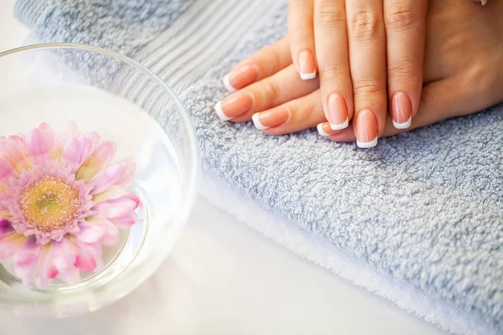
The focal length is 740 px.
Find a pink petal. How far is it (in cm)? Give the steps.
Pixel: (27, 260)
Opposite edges: (23, 283), (31, 237)
Size in the image = sqrt((31 - 23)^2 + (283 - 237)^2) = 47 px
True size ≈ 2.0 cm
Distance from the camera = focal length * true size / size in the image = 740 * 2.0 / 47 = 31.5 cm
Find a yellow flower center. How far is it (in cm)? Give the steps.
Pixel: (49, 203)
Opposite edges: (21, 208), (80, 198)
Size in the image = sqrt((80 - 21)^2 + (208 - 198)^2) = 60 px
True size ≈ 2.5 cm
Distance from the camera = focal length * true size / size in the image = 740 * 2.5 / 60 = 30.8 cm
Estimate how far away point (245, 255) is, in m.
0.36
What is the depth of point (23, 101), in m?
0.36
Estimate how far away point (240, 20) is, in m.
0.40
